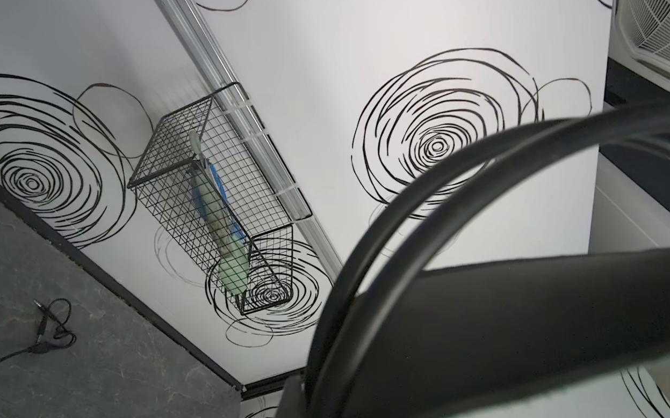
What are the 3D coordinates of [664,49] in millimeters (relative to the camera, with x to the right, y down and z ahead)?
(1604, -736, 1800)

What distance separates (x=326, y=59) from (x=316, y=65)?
0.057 feet

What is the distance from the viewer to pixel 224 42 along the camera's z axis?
1.574ft

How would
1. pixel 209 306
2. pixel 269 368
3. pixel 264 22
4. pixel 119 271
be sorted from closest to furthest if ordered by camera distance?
pixel 264 22
pixel 119 271
pixel 209 306
pixel 269 368

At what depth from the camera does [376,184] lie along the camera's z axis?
660 mm

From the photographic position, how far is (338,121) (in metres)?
0.571

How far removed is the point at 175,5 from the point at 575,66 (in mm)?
571

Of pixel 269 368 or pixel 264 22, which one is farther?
pixel 269 368

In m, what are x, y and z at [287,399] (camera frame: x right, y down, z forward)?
(-0.011, 0.040, 0.083)

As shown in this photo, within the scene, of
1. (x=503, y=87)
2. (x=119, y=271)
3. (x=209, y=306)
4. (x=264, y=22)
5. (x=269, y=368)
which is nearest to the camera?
(x=264, y=22)

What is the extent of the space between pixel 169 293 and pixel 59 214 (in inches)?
10.44

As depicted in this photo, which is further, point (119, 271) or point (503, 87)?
point (119, 271)

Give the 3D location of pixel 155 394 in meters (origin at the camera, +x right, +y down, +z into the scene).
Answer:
(-0.364, 0.345, 0.724)

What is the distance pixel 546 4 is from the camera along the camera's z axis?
1.598ft

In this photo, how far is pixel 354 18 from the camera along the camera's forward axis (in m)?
0.476

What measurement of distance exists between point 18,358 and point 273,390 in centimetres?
67.0

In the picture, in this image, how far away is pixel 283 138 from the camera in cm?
57.9

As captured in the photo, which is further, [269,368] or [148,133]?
[269,368]

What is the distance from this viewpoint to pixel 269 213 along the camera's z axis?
2.107 feet

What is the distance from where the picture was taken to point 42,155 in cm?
55.8

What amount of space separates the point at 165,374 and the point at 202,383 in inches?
5.07

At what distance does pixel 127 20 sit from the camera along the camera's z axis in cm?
45.2

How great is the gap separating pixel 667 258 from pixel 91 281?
2.592ft
